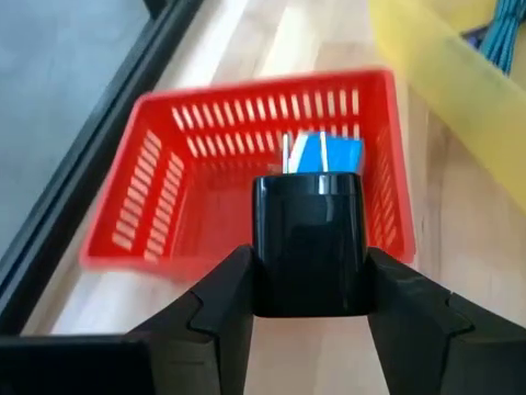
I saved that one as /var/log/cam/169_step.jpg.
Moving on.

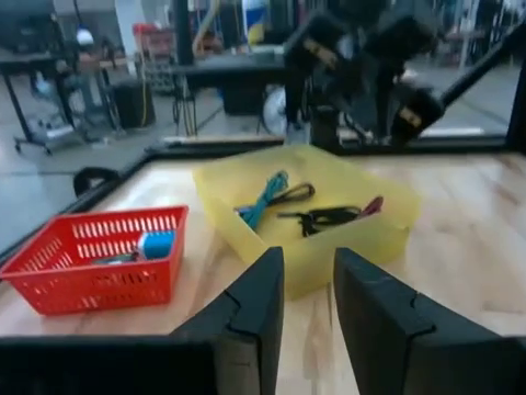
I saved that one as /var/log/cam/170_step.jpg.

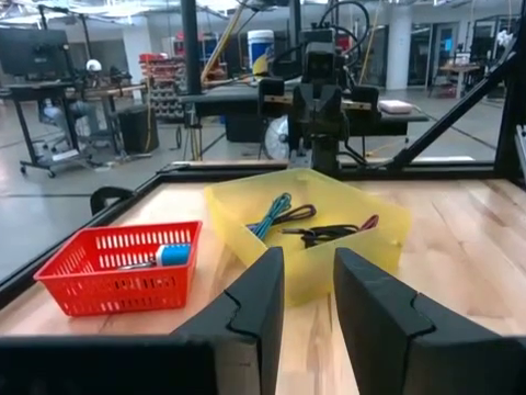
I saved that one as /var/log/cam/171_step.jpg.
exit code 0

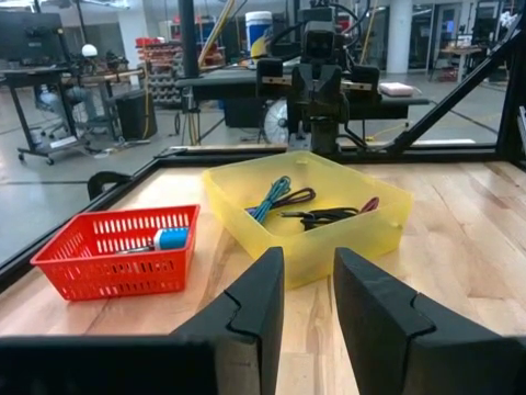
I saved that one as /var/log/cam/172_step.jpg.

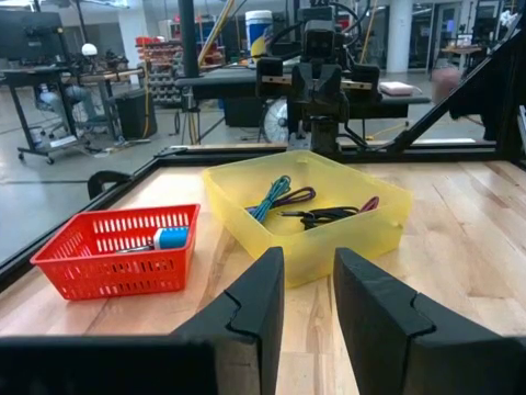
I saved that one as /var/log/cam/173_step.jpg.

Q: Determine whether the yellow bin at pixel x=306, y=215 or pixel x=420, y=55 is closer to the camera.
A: yellow bin at pixel x=306, y=215
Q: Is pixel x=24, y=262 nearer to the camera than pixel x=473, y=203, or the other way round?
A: pixel x=24, y=262
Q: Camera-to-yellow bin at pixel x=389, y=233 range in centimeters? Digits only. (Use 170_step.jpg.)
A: 36.2
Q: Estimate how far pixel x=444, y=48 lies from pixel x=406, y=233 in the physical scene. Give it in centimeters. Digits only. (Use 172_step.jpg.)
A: 430.4
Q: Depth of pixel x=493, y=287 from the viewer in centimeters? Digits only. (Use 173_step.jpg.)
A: 36.4
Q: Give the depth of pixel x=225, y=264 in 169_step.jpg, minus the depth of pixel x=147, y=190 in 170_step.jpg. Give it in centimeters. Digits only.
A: -52.4
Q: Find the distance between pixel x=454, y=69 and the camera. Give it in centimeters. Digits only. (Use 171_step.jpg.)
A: 382.4
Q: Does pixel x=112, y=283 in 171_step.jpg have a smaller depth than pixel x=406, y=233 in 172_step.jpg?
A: Yes.
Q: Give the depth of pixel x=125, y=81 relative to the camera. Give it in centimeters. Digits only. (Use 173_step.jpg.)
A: 374.0
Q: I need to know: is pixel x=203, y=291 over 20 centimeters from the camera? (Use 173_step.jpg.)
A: Yes.
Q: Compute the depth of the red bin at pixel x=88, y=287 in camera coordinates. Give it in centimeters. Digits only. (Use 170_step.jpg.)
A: 33.1
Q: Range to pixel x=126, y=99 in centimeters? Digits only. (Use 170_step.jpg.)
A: 342.4
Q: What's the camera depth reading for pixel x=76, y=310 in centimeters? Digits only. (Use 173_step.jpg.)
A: 37.7
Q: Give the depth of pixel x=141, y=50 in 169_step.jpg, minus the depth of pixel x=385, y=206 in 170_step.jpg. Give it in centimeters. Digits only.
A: -6.8
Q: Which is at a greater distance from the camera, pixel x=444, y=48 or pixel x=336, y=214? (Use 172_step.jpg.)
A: pixel x=444, y=48
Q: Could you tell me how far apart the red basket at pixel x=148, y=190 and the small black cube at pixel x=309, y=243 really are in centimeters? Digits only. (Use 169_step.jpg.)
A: 15.9
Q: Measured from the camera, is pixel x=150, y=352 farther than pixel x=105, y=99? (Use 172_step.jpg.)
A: No.
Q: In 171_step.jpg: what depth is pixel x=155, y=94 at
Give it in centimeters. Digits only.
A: 403.7
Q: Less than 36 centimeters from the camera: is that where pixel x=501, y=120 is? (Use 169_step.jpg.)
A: Yes.
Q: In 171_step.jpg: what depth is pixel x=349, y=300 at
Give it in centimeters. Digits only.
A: 8.7
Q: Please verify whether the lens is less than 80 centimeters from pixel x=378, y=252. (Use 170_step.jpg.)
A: Yes.
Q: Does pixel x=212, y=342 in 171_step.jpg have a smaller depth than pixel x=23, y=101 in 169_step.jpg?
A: Yes.
